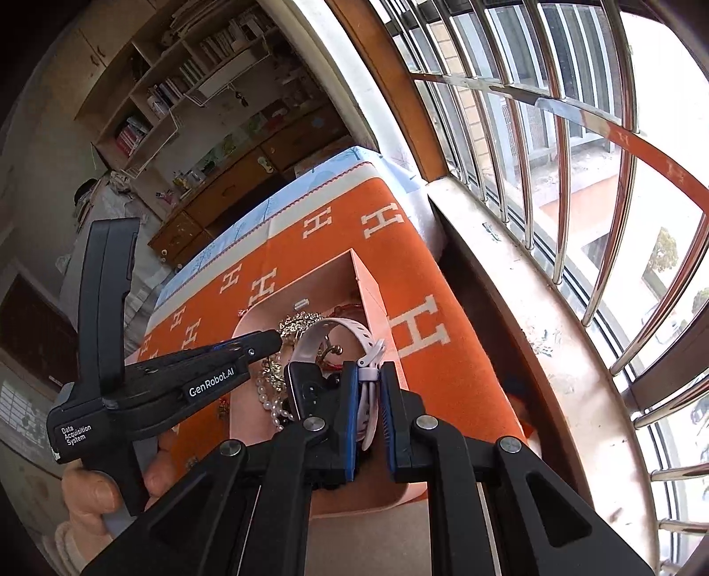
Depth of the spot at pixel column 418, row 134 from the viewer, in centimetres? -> 75.7 cm
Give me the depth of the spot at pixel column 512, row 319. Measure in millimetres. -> 536 mm
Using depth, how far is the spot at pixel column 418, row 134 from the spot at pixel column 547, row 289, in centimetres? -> 62.7 cm
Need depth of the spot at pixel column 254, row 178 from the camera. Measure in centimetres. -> 103.1 cm
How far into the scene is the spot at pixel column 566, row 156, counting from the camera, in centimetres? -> 26.4 cm
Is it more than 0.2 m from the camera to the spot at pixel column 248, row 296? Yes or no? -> yes
